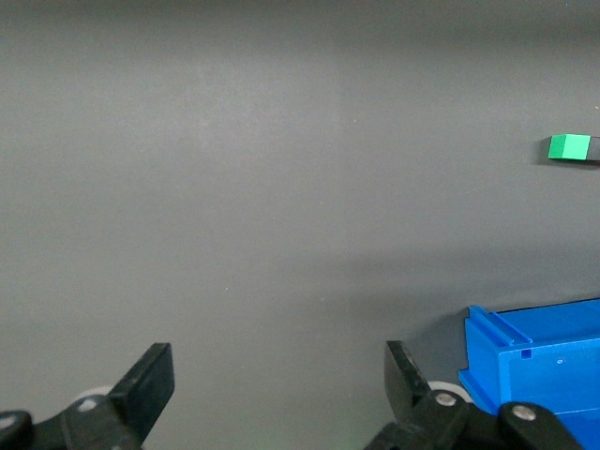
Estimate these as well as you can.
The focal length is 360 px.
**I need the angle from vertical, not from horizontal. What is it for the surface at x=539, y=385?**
about 89 degrees

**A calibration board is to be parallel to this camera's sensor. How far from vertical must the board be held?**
about 81 degrees

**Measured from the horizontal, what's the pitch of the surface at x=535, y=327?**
about 84 degrees

